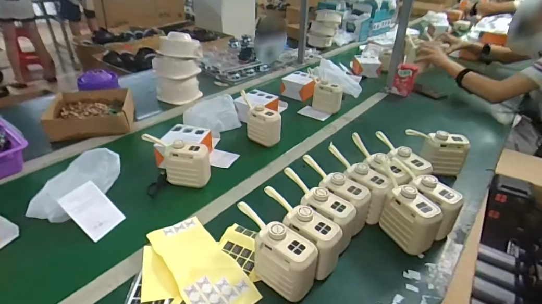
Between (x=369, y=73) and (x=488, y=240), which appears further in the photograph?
(x=369, y=73)

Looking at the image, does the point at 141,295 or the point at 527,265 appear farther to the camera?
the point at 527,265

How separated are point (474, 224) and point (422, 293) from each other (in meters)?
0.263

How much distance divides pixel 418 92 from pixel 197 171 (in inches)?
42.16

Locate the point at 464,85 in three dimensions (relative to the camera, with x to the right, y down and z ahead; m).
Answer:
(0.692, -0.238, 1.128)

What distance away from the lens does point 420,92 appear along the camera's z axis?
133.0 centimetres

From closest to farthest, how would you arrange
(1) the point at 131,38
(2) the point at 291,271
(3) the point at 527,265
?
1. (2) the point at 291,271
2. (3) the point at 527,265
3. (1) the point at 131,38

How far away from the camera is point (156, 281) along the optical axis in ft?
1.581

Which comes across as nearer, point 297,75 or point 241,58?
point 297,75

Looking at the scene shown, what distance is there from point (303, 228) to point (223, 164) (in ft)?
1.162

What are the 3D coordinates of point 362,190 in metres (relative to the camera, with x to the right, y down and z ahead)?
(0.162, 0.068, 0.557)

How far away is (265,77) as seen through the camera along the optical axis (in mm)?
1346

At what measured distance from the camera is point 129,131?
891mm

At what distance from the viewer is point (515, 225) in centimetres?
78.3

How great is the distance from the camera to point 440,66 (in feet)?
3.947

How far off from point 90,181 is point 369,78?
1.155 m

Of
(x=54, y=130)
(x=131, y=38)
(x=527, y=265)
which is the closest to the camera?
(x=527, y=265)

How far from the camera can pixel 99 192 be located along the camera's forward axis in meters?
0.609

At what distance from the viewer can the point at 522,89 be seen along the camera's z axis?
1.035 m

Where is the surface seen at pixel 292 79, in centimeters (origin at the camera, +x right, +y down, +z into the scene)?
(7.6, -26.0, 113.7)

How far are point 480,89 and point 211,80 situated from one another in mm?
983

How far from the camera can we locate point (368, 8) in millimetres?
1867

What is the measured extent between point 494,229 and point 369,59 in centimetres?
86.8
